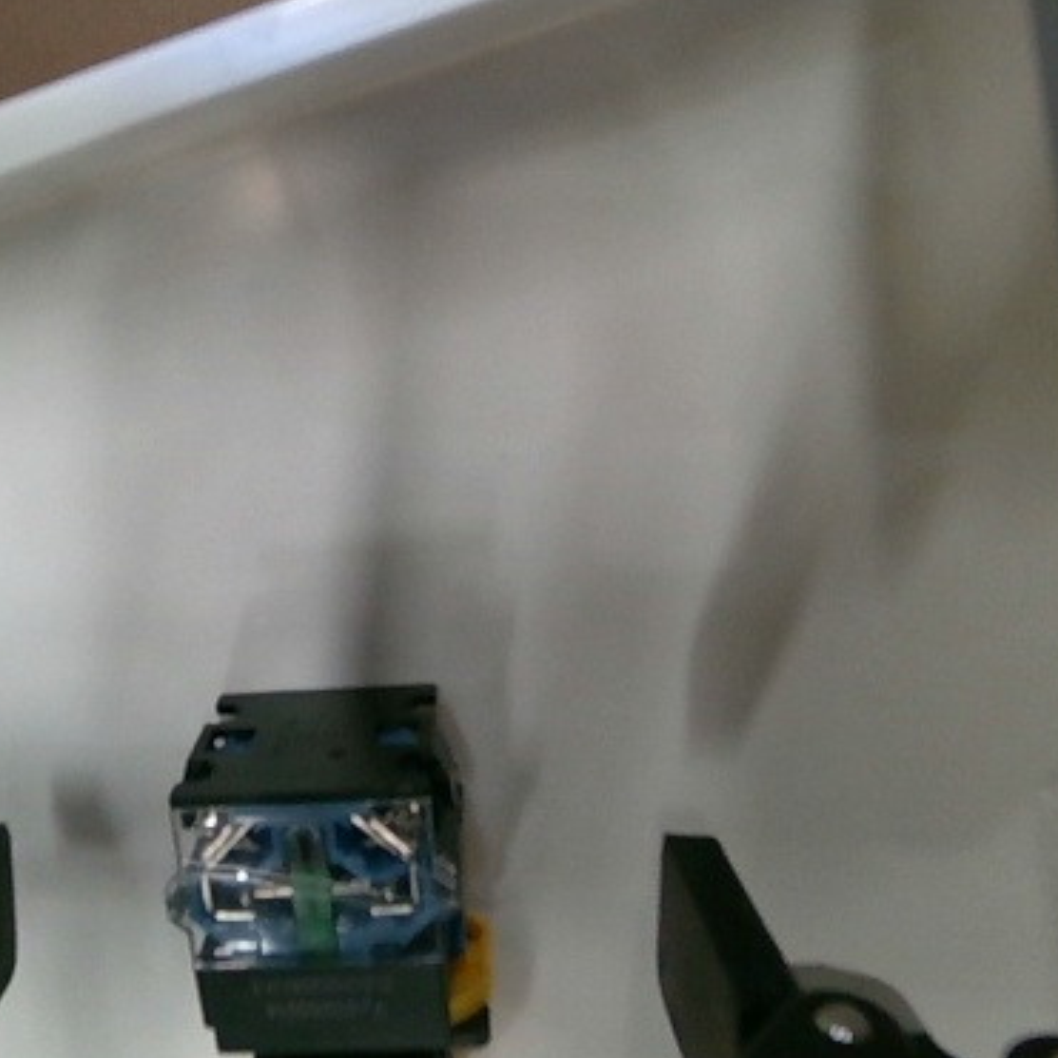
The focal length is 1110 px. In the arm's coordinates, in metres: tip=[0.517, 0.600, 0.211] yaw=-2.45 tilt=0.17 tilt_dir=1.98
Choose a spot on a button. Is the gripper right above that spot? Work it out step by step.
Button: at (312, 868)
Spot straight below the gripper: (345, 856)
Gap right in the image: about -0.002 m
Gap up in the image: about 0.013 m
Image right, in the arm's axes = (cos(yaw), sin(yaw)) = (cos(-2.45), sin(-2.45)) = (-0.770, -0.638)
Image up, in the arm's axes = (-sin(yaw), cos(yaw)) = (0.638, -0.770)
Move = gap right * image right + gap up * image up = -0.002 * (-0.770, -0.638) + 0.013 * (0.638, -0.770) = (0.010, -0.009) m
Target = tip + move = (0.517, 0.600) + (0.010, -0.009) = (0.527, 0.591) m
Distance to move = sqrt(0.010^2 + (-0.009)^2) = 0.013 m
Lined up (within 0.02 m)? 0.013 < 0.02, so yes
